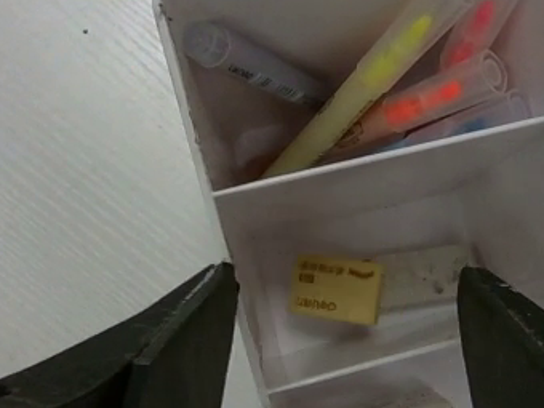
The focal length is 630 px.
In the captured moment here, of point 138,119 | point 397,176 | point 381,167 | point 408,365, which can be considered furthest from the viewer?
point 138,119

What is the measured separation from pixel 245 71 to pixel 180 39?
0.079 feet

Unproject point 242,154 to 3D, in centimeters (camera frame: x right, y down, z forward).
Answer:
(-1.1, -1.9, 24.6)

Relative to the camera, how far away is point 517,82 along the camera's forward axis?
17.0cm

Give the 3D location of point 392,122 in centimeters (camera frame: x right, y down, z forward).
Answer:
(3.8, -2.5, 19.4)

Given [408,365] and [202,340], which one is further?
[408,365]

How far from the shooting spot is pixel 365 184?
179 millimetres

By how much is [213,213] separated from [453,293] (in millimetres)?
127

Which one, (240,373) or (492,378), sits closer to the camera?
(492,378)

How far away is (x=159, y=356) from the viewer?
0.311 ft

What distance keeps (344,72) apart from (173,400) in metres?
0.13

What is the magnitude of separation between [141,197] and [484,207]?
0.14 m

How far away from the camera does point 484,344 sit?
0.12 meters

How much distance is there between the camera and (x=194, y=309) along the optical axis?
11.5 cm

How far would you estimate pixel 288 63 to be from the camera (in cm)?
18.9

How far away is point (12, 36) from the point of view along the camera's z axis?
0.910 feet

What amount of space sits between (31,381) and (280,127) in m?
0.18

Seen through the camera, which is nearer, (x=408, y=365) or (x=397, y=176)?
(x=397, y=176)

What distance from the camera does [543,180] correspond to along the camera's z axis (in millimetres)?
173

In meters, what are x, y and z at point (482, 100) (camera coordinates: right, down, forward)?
(0.060, -0.030, 0.173)

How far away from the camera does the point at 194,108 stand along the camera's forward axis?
0.15m

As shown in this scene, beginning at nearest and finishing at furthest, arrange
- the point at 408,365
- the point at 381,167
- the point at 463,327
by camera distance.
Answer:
the point at 463,327 < the point at 381,167 < the point at 408,365
